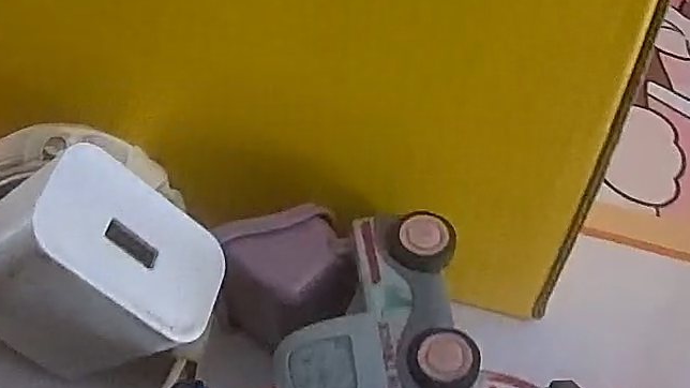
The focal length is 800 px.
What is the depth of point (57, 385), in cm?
18.4
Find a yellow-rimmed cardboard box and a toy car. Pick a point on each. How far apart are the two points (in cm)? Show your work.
Yellow-rimmed cardboard box: at (413, 13), depth ≈ 14.6 cm
Toy car: at (372, 385), depth ≈ 15.1 cm
Offset across the image ≈ 7.0 cm
Depth offset = 15.1 − 14.6 = 0.5 cm
Total distance = √(offset across the image² + depth offset²) = √(7.0² + 0.5²) = 7.0 cm
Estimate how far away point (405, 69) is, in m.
0.157
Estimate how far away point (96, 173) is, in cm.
15.1
